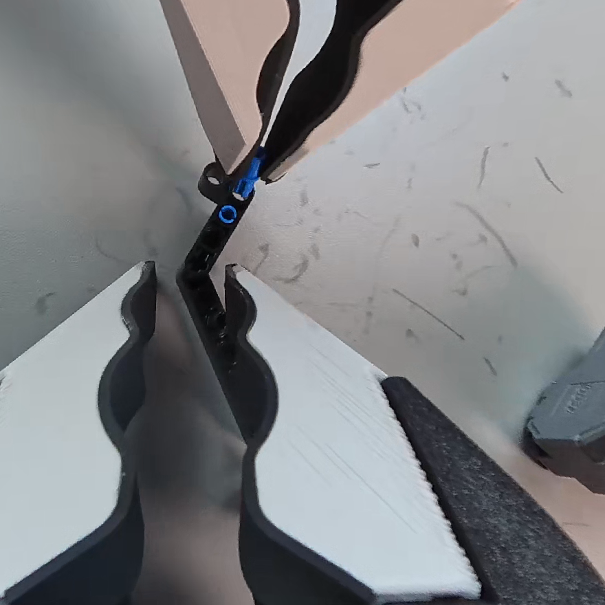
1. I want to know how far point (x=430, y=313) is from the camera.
18.2 centimeters
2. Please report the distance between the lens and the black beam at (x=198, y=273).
14.6 centimeters
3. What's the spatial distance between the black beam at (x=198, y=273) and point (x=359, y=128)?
7.8 centimeters
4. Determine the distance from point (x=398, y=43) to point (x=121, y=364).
7.4 centimeters
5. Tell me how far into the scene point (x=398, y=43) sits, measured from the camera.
10.4 centimeters
